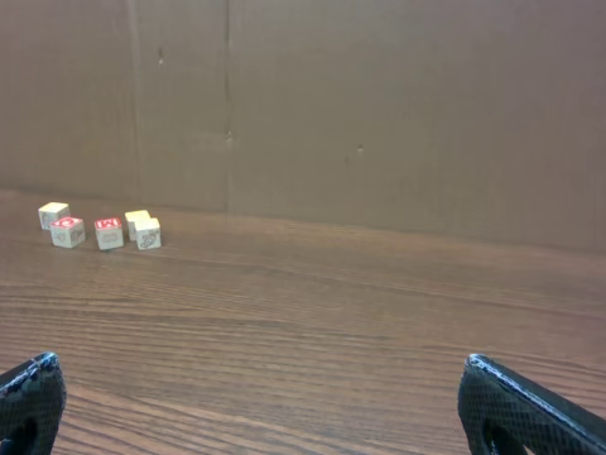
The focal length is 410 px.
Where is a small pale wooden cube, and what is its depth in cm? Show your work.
Position in the image: (67, 229)
Edges: (51, 232), (85, 232)
Span in the image = 85 − 51 = 34 px
True span ≈ 4.2 cm
Depth = focal length × true span ÷ span in the image = 410 × 4.2 ÷ 34 = 50.6 cm
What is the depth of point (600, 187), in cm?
53.5
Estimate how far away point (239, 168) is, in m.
0.62
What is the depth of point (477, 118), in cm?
53.1
